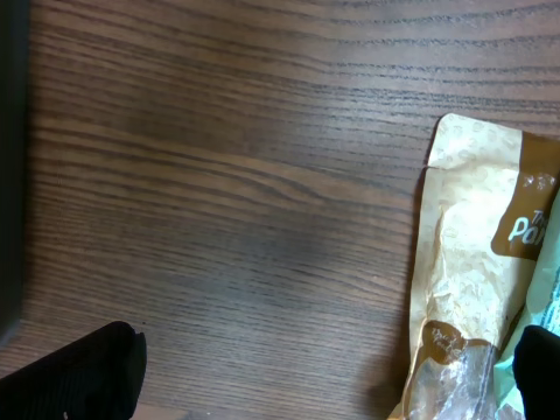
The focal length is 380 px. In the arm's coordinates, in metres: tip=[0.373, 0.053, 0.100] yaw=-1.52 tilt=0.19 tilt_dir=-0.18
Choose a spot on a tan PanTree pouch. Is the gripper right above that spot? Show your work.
Tan PanTree pouch: pixel (498, 168)
Going straight down, the gripper lands at: (308, 220)
Offset right in the picture ≈ 0.095 m
Offset up in the picture ≈ 0.029 m
Picture right, in the arm's axes = (cos(yaw), sin(yaw)) = (cos(-1.52), sin(-1.52)) = (0.051, -0.999)
Picture up, in the arm's axes = (-sin(yaw), cos(yaw)) = (0.999, 0.051)
Move = offset right × picture right + offset up × picture up = 0.095 × (0.051, -0.999) + 0.029 × (0.999, 0.051) = (0.034, -0.093) m
Target = tip + move = (0.373, 0.053) + (0.034, -0.093) = (0.407, -0.040) m
Length of the move = √(0.034² + (-0.093)²) = 0.099 m
Lined up (within 0.02 m)? 0.099 ≥ 0.02, so no
